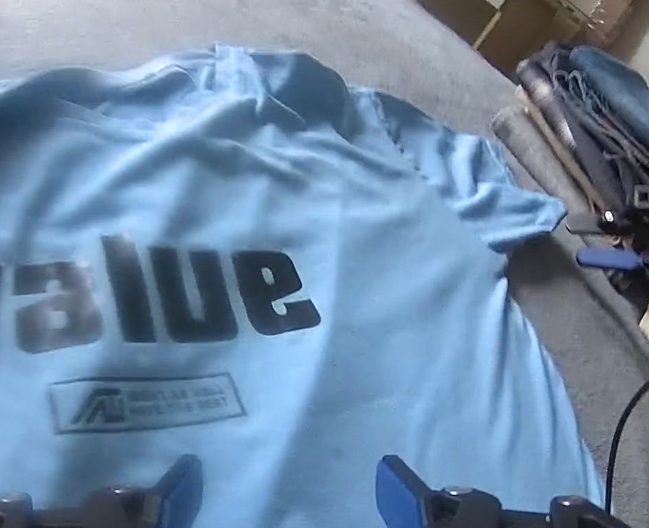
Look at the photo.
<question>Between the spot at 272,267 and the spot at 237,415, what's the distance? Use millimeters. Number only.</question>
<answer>80</answer>
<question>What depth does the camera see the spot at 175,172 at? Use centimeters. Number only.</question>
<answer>25</answer>
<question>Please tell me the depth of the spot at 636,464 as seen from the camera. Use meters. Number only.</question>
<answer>0.28</answer>
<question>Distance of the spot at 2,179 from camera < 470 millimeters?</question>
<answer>yes</answer>
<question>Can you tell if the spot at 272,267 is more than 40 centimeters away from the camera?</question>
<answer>no</answer>
